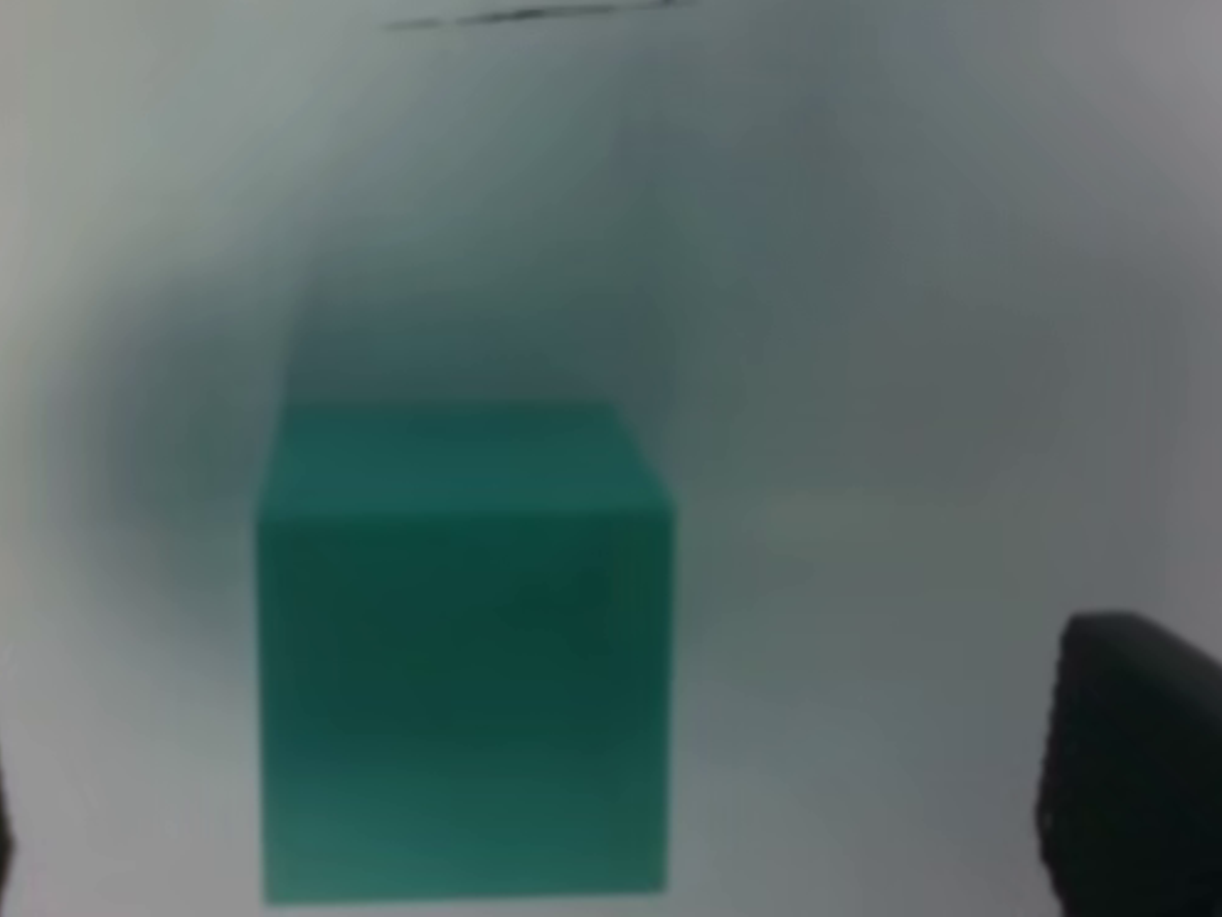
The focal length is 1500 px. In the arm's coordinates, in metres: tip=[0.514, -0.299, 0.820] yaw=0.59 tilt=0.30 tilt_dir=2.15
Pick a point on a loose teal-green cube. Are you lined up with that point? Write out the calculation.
Loose teal-green cube: pixel (461, 647)
Where the gripper would land: (474, 630)
Gap right in the picture ≈ -0.001 m
Gap up in the picture ≈ -0.002 m
Picture right, in the arm's axes = (cos(yaw), sin(yaw)) = (cos(0.59), sin(0.59)) = (0.831, 0.556)
Picture up, in the arm's axes = (-sin(yaw), cos(yaw)) = (-0.556, 0.831)
Move = gap right × picture right + gap up × picture up = -0.001 × (0.831, 0.556) + (-0.002) × (-0.556, 0.831) = (0.000, -0.002) m
Goal = tip + move = (0.514, -0.299) + (0.000, -0.002) = (0.514, -0.301) m
Distance to move = √(0.000² + (-0.002)²) = 0.002 m
Lined up (within 0.02 m)? 0.002 < 0.02, so yes
